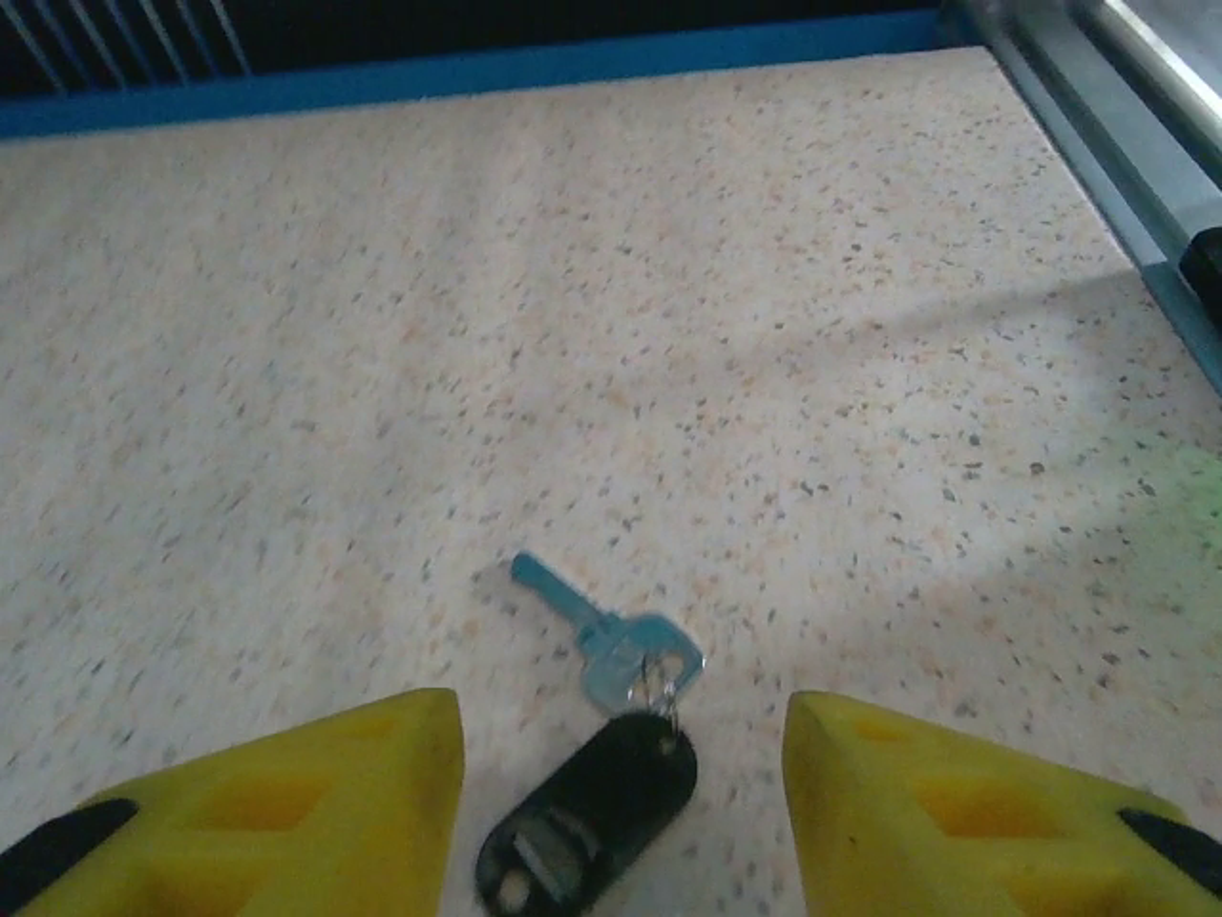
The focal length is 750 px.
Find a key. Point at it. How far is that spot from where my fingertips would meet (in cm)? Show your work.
Where the fingertips would meet: at (620, 730), depth ≈ 9.3 cm
Key: at (554, 854), depth ≈ 13.7 cm
Forward = object depth - fingertip depth = 13.7 - 9.3 = 4.4 cm
Right of the fingertips ≈ -1.2 cm
Down from the fingertips ≈ 3.9 cm
Straight-line distance = √(forward² + right² + down²) = √(4.4² + (-1.2)² + 3.9²) = 6.0 cm
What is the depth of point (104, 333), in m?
0.258
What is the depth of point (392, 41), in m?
0.391
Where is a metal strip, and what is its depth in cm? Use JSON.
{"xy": [58, 85], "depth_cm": 40.8}
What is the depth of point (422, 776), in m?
0.079
